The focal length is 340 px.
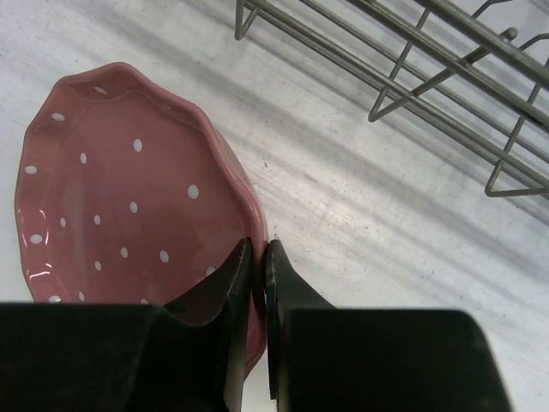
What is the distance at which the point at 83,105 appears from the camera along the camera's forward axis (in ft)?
0.644

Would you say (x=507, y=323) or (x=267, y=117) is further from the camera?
(x=507, y=323)

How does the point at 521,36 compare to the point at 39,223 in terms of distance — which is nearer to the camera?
the point at 39,223

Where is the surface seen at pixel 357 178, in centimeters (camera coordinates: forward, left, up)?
(27.7, -6.8, 2.6)

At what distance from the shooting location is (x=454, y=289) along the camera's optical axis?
0.943 feet

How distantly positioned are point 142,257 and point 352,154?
179 millimetres

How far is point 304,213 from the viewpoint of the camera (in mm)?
270

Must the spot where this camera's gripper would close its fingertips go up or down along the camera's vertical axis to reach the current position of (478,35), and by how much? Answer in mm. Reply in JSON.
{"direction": "up", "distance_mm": 80}

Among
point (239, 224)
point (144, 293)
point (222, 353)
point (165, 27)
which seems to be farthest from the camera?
point (165, 27)

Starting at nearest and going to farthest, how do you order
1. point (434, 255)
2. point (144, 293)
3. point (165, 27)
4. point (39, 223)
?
point (144, 293) → point (39, 223) → point (165, 27) → point (434, 255)

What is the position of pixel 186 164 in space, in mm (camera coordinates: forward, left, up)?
(173, 46, 24)

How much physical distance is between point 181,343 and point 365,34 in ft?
0.971

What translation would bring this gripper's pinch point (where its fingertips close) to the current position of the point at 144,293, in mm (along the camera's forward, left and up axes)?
(41, 68, -30)

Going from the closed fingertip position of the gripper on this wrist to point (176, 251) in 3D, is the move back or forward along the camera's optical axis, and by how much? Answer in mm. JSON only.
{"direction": "forward", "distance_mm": 28}

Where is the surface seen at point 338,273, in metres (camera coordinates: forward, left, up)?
(0.273, -0.052, -0.051)

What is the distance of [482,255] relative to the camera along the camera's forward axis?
29.2 cm

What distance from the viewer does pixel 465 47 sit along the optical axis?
0.288 meters

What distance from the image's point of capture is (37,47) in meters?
0.243

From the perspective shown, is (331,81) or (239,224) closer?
(239,224)

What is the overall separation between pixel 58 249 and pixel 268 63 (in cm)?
20.4

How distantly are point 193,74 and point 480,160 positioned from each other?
255 millimetres

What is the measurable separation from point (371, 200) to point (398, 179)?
0.097ft

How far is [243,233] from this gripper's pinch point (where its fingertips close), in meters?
0.017

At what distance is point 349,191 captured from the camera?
0.276 meters

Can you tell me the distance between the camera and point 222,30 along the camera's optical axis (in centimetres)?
26.3

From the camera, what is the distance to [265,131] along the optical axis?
0.875 ft

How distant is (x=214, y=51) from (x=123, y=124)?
4.45 inches
